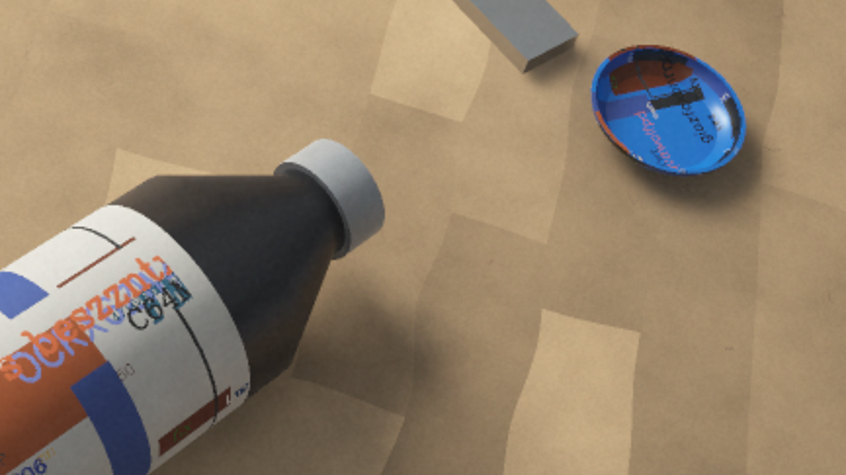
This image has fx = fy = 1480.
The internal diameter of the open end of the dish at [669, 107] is 0.050 meters.
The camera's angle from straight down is 37 deg.
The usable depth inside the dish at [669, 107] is 0.007 meters.
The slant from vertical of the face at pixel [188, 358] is 44 deg.
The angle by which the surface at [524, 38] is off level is 1 deg.
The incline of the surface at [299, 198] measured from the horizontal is 29 deg.
